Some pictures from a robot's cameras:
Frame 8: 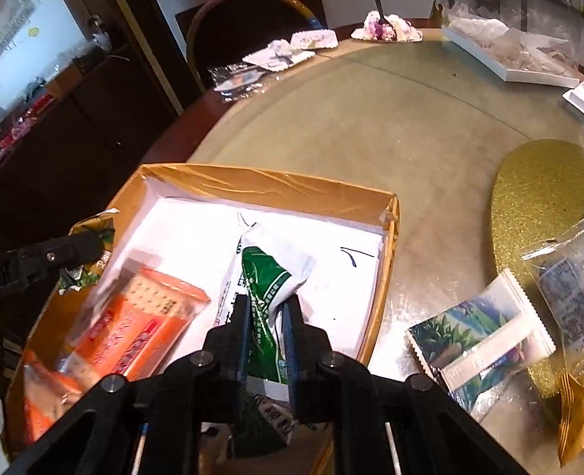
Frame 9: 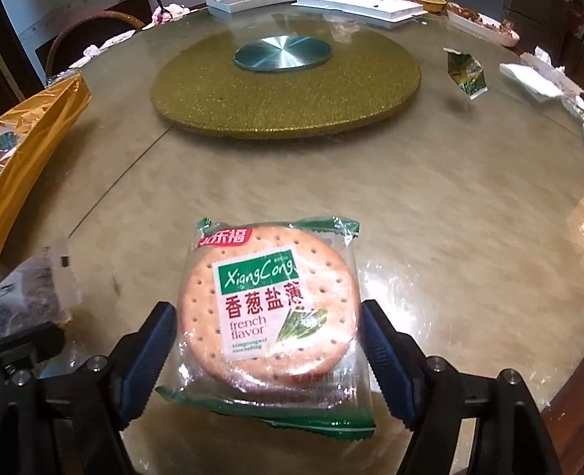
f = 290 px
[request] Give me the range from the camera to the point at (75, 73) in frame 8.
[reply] 69.7 centimetres
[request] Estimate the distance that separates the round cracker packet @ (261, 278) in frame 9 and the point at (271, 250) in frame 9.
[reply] 1.3 centimetres
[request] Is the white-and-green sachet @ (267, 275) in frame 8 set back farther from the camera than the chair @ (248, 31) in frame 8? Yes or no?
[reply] no
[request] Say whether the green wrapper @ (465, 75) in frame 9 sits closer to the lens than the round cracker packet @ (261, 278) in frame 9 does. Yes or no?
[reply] no
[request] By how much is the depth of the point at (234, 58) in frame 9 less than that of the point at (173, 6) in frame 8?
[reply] 79.1 centimetres
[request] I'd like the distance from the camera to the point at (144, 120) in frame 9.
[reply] 28.1 centimetres
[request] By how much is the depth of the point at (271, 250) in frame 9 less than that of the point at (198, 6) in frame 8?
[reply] 96.8 centimetres
